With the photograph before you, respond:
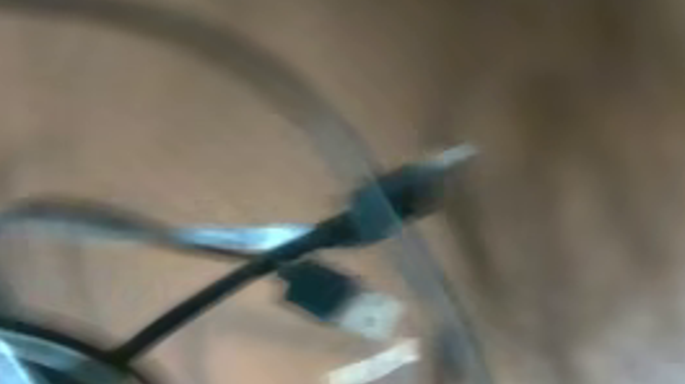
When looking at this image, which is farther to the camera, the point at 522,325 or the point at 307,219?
the point at 307,219

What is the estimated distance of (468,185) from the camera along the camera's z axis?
239 millimetres

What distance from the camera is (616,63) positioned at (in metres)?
0.208

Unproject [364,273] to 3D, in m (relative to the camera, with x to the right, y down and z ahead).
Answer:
(0.008, 0.026, 0.266)

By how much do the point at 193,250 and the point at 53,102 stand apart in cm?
14.9

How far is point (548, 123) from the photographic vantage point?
0.221 meters

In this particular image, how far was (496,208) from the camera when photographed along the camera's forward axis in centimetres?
23.0

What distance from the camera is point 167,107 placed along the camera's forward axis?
1.205 ft

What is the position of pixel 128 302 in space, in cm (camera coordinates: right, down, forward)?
(-8.5, 4.6, 36.8)

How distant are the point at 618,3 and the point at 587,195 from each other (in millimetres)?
50

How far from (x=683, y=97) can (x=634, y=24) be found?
2.5 cm

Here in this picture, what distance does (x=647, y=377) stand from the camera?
188 mm

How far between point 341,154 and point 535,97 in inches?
3.06

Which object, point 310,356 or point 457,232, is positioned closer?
point 457,232

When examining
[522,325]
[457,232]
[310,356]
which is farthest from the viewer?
[310,356]

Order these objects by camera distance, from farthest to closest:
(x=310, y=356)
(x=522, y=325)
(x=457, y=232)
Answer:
(x=310, y=356) → (x=457, y=232) → (x=522, y=325)

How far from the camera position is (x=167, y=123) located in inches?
14.40

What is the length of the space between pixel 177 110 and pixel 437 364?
17.3 cm

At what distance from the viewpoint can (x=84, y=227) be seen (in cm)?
40.6

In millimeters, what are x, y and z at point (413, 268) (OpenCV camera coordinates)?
(22, 23, 250)

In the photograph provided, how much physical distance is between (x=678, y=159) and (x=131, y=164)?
9.97 inches

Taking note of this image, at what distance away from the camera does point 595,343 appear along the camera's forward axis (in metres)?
0.200
